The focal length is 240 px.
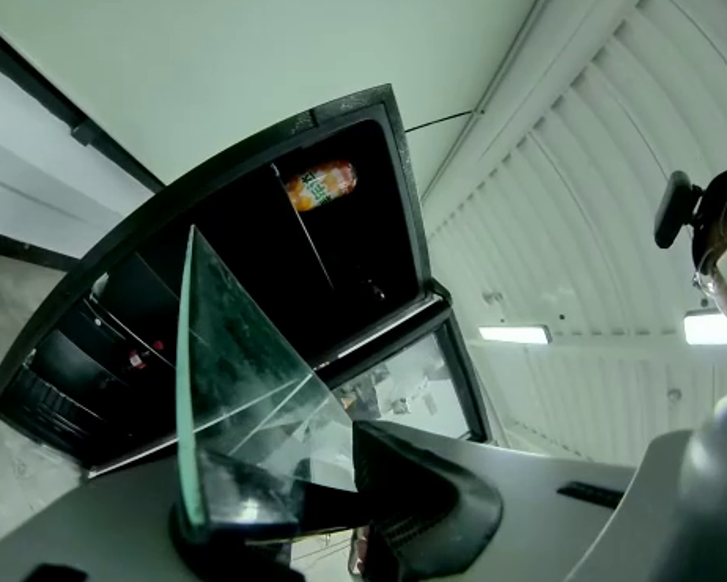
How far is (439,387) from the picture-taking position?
0.476 metres

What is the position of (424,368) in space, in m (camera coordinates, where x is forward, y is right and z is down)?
(0.458, 0.123, 0.153)

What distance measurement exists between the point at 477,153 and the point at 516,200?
1.873 feet

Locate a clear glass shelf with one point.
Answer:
[235, 357]

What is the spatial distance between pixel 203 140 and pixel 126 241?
2.828ft

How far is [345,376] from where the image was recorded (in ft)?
1.252

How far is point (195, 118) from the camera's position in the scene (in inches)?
24.53

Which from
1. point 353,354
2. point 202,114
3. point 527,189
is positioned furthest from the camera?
point 527,189

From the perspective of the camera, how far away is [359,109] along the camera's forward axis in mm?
251

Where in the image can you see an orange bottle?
(321,186)

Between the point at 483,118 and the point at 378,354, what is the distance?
2099 millimetres

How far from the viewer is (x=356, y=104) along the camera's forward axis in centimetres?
24.6

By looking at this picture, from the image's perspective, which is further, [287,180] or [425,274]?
[425,274]

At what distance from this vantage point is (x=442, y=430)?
19.41 inches

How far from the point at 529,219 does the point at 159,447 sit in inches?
108.13

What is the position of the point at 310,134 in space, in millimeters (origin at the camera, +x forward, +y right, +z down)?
(233, -52, -174)

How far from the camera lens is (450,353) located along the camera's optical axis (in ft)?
1.482

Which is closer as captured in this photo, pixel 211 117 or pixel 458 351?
pixel 458 351

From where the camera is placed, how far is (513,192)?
2.005 m
